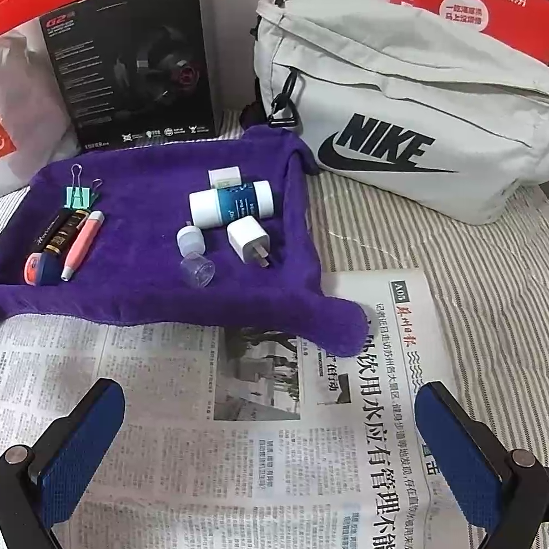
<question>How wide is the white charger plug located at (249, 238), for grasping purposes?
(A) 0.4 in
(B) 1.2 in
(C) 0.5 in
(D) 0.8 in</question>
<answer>(B) 1.2 in</answer>
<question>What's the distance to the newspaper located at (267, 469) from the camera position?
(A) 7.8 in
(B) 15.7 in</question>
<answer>(A) 7.8 in</answer>
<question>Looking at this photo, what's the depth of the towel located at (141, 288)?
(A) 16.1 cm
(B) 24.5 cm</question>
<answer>(B) 24.5 cm</answer>
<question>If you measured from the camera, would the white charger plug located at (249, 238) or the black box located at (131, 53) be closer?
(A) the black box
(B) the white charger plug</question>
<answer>(B) the white charger plug</answer>
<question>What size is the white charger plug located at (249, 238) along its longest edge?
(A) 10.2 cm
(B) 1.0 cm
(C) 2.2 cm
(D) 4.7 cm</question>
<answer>(D) 4.7 cm</answer>
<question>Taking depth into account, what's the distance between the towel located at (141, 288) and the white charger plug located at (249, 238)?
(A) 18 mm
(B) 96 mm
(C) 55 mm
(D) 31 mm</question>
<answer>(B) 96 mm</answer>
